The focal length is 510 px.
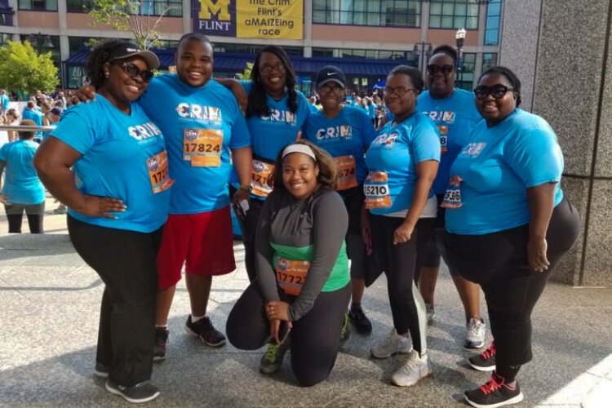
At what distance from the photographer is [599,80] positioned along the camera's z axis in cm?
422

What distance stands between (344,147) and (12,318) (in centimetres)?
275

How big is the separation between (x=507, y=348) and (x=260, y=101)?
2131 millimetres

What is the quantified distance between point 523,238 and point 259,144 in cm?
178

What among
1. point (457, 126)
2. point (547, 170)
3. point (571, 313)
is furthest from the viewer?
point (571, 313)

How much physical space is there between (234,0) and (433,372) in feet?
119

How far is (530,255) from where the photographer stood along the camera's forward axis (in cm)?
248

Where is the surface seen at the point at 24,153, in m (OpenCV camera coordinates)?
(-3.82, -0.69, 6.88)

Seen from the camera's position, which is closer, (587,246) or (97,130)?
(97,130)

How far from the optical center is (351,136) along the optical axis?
3.51 meters

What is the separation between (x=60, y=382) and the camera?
2.94 meters

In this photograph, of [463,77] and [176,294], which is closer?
[176,294]

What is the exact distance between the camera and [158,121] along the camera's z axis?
3.02m

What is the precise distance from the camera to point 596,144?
4320mm

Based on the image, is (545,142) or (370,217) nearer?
(545,142)

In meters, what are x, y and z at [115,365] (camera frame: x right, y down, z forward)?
(-1.04, 0.88, 2.76)

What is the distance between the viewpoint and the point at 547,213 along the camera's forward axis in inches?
94.7

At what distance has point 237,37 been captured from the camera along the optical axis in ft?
121

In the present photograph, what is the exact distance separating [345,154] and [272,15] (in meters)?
35.4

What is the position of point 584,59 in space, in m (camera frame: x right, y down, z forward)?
(2.36, -1.22, 4.29)

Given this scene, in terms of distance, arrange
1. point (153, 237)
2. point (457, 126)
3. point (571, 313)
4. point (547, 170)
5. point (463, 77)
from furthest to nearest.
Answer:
point (463, 77)
point (571, 313)
point (457, 126)
point (153, 237)
point (547, 170)

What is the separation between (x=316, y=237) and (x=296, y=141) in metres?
0.75

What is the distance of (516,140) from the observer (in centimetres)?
243
